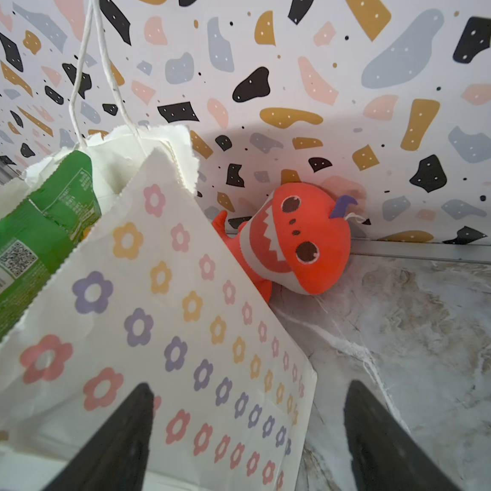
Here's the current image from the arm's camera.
If the camera were focused on the red-orange plush at pixel (298, 241), would switching to the green packet at pixel (24, 254) mean focusing nearer?
Yes.
After a 90-degree clockwise rotation of the image, is the green packet at pixel (24, 254) positioned below or above the red-orange plush at pixel (298, 241)?
Above.
If pixel size alone were used to judge real size, would that method underestimate or overestimate the red-orange plush at pixel (298, 241) relative to the green packet at pixel (24, 254)?
Underestimate.
If this image were rotated 180 degrees, which side of the red-orange plush at pixel (298, 241) would the gripper be on, right or left?
Right.
